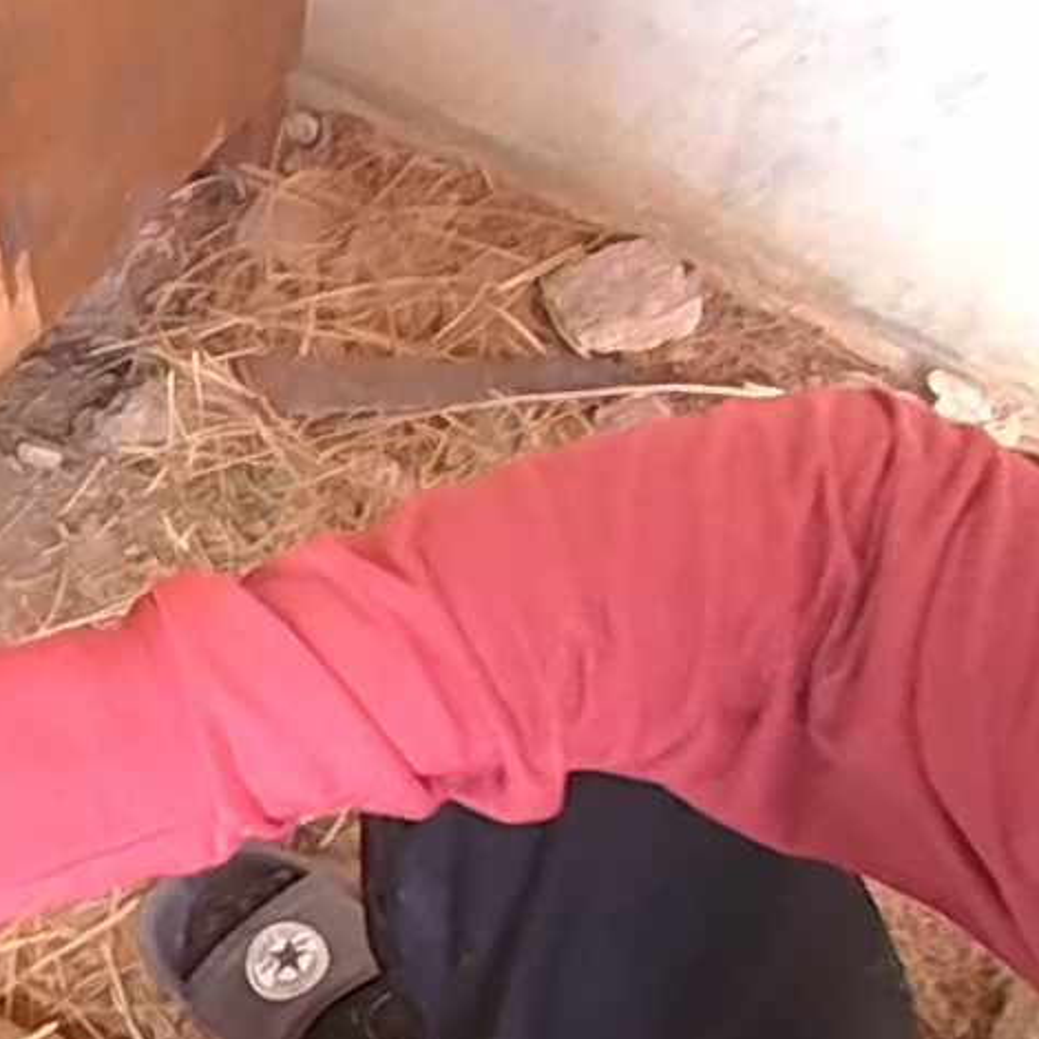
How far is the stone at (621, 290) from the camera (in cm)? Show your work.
Endpoints: (540, 297), (704, 297)
Actual span ≈ 12.3 cm
Apparent span = 704 − 540 = 164 px
Focal length ≈ 1330 px
Distance = focal length × actual span ÷ apparent span = 1330 × 12.3 ÷ 164 = 99.8 cm
